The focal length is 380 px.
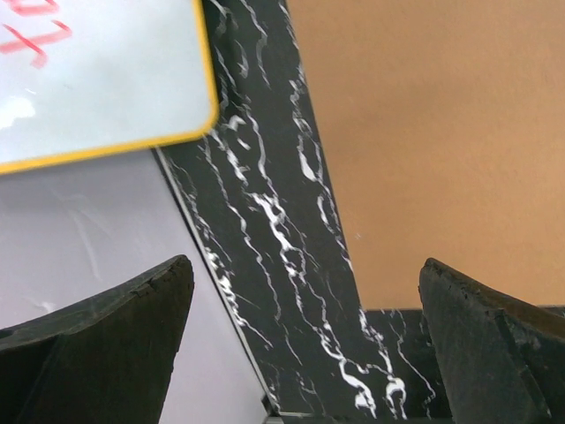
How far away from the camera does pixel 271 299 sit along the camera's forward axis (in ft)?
1.34

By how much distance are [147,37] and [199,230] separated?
7.73 inches

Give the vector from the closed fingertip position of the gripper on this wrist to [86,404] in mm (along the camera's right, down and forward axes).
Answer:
(-50, 21, -67)

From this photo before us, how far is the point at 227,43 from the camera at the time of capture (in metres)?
0.33

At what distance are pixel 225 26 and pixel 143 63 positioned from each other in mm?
77

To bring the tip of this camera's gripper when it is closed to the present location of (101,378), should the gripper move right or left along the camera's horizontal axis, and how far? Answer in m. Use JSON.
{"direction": "left", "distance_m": 0.049}

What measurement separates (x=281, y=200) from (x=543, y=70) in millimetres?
226

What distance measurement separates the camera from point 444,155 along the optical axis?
0.28 meters

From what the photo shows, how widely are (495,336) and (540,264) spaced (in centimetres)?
24.3

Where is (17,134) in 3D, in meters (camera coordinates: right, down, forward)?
(-0.175, -0.051, 0.265)

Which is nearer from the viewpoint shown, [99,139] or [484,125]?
[484,125]

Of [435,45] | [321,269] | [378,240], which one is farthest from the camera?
[321,269]

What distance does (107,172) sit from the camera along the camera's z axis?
0.40 m

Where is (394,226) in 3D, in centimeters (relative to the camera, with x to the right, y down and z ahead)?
(9.5, 1.2, 31.5)

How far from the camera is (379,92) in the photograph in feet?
0.93

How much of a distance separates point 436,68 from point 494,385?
0.23 meters

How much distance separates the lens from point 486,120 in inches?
10.19

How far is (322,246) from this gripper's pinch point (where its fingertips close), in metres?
0.21

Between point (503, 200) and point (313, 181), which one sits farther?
point (313, 181)

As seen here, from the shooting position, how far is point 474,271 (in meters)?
0.30

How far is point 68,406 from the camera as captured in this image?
0.08 m

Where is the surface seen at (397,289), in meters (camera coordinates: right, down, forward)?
(0.104, 0.069, 0.335)

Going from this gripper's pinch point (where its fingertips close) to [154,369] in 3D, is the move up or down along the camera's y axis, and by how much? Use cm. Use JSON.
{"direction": "down", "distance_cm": 2.7}

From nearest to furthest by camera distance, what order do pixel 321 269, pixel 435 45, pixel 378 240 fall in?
1. pixel 435 45
2. pixel 378 240
3. pixel 321 269

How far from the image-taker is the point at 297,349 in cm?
41.9

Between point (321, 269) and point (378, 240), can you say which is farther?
point (321, 269)

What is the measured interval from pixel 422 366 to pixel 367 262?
0.12 m
